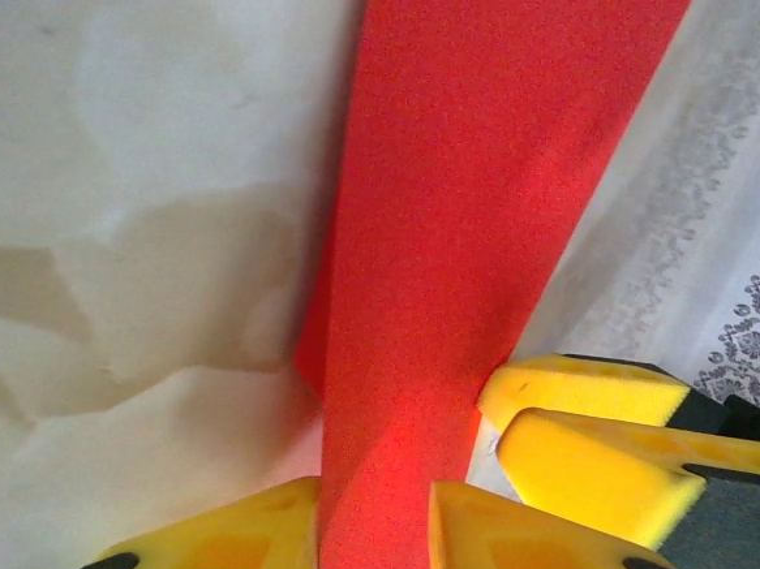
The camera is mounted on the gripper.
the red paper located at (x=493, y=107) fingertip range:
7.4 centimetres
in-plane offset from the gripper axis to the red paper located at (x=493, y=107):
2.0 centimetres right, 6.6 centimetres up
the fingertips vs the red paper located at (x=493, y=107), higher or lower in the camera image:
lower
